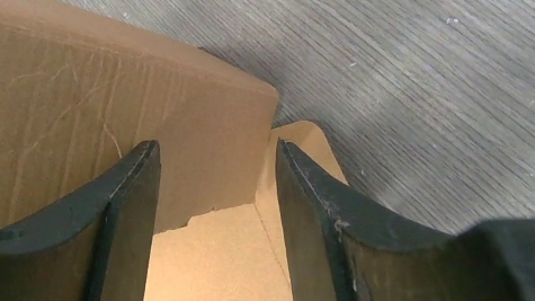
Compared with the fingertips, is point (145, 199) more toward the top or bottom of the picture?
bottom
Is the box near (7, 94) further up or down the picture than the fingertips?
up
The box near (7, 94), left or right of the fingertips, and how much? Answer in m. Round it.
left by 0.05
